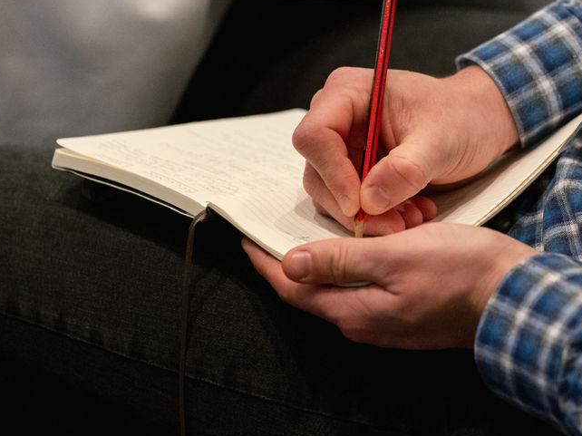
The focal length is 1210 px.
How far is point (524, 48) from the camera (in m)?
0.786
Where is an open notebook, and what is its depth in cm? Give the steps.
Location: (267, 176)
Opposite edges: (52, 161), (523, 187)
Size in pixels = √((523 − 52)² + (187 − 161)²) = 472 px
Physical size ≈ 28.4 cm
Depth = focal length × physical size / size in pixels = 1210 × 28.4 / 472 = 72.8 cm
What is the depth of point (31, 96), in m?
0.997
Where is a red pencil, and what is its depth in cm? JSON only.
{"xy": [378, 88], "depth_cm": 67.7}
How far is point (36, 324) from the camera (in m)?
0.706
